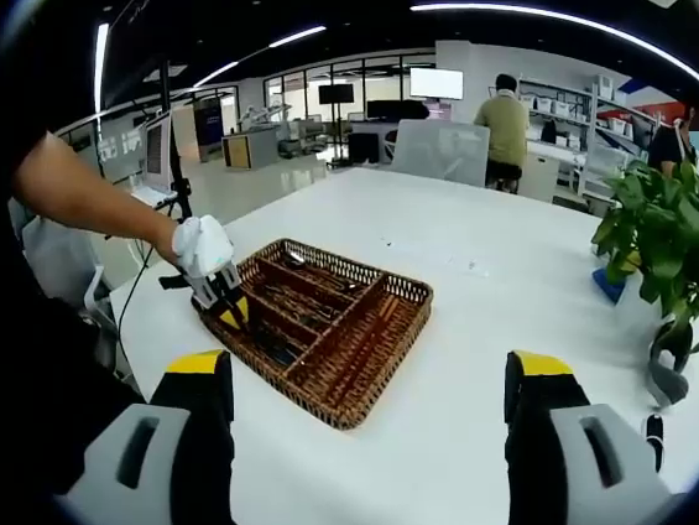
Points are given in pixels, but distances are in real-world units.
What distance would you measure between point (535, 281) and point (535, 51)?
5.125 m

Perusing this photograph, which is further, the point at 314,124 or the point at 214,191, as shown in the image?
the point at 314,124

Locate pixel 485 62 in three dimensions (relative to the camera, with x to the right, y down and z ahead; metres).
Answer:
(2.464, -3.635, 3.260)

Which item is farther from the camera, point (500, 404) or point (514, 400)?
point (500, 404)

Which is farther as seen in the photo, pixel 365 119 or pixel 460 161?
pixel 365 119

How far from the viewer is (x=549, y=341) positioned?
34.2cm

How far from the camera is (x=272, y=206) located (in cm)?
86.5

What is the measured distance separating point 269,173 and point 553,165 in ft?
14.290

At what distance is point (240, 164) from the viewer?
471.3 centimetres

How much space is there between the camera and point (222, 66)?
425.3 cm

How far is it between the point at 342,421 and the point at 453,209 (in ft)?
2.344

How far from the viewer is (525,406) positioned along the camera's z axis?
62 mm

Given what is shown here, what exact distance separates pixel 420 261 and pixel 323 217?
0.344m

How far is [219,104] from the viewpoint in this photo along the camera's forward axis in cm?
498.0

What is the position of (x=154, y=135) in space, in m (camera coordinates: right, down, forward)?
(-0.670, -0.407, 0.621)

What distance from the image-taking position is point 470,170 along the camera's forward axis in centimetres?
99.9

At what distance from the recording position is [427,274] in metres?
0.520

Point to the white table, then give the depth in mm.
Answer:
[486, 302], 445 mm
